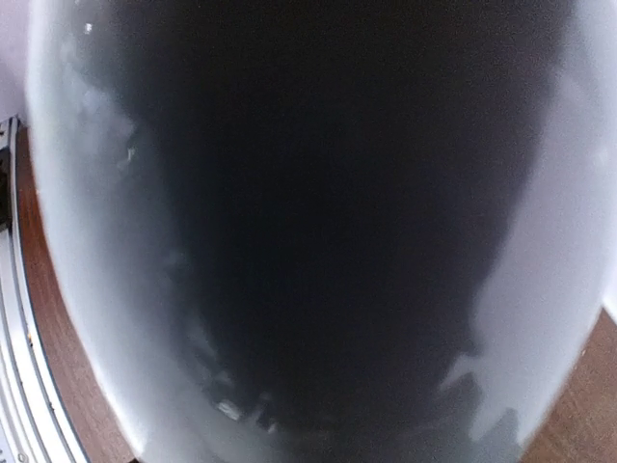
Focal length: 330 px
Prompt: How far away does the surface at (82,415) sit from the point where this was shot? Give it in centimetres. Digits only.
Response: 23.0

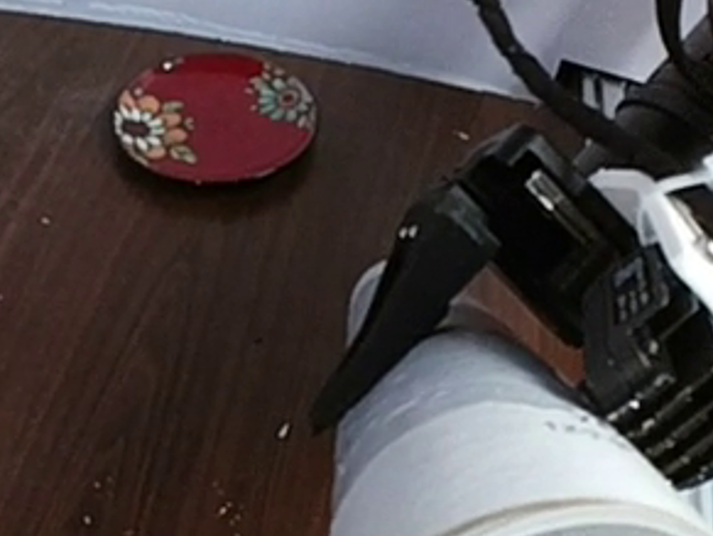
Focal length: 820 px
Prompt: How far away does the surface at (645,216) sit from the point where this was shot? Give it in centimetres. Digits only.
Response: 17.5

